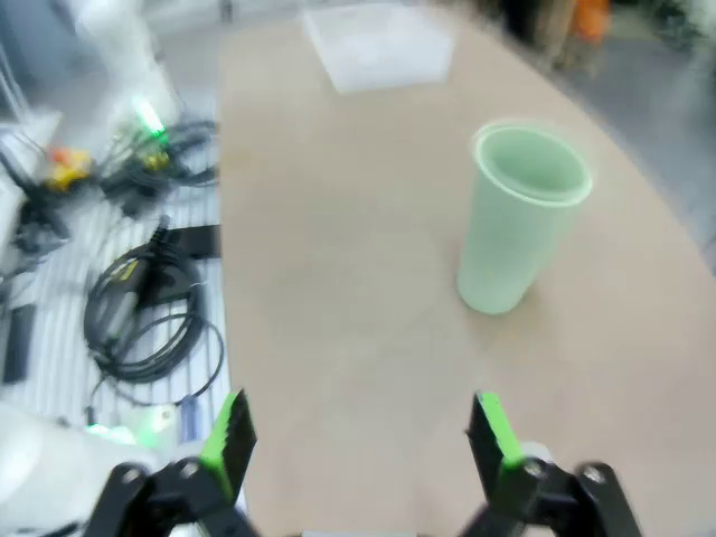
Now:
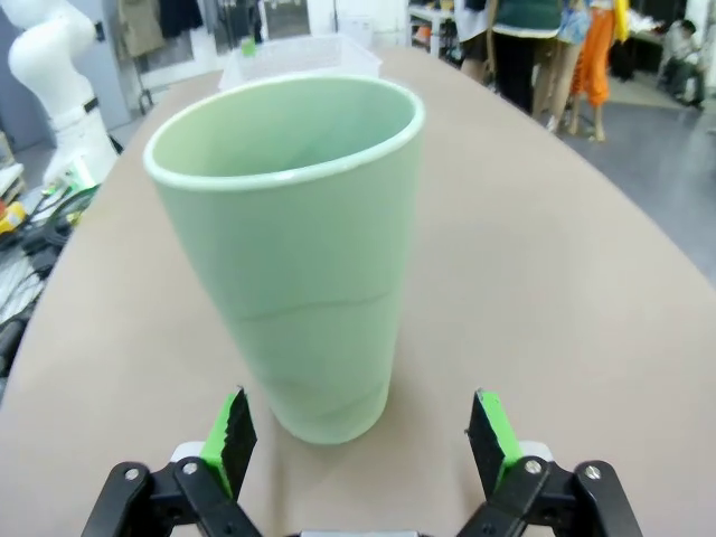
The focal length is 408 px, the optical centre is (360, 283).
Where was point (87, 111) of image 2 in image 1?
[156, 62]
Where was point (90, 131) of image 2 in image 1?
[157, 79]
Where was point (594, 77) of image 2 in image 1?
[586, 18]
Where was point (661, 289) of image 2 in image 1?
[655, 229]
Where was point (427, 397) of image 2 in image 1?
[540, 285]
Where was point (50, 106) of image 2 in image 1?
[123, 61]
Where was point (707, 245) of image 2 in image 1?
[690, 181]
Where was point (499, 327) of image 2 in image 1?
[568, 247]
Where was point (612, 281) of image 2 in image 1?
[626, 222]
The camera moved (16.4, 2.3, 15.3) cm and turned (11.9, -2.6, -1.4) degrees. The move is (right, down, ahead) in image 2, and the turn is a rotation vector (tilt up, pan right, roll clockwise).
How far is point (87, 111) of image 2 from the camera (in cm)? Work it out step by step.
Same point in image 1: (156, 62)
Lens distortion: too large to triangulate
Estimated depth ≈ 63.6 cm
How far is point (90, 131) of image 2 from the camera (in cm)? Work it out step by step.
Same point in image 1: (157, 79)
Lens distortion: too large to triangulate
Estimated depth ≈ 66.0 cm
